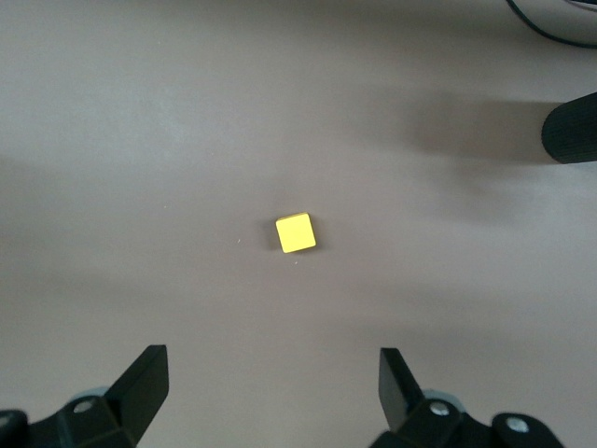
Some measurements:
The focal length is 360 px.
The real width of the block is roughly 5cm.
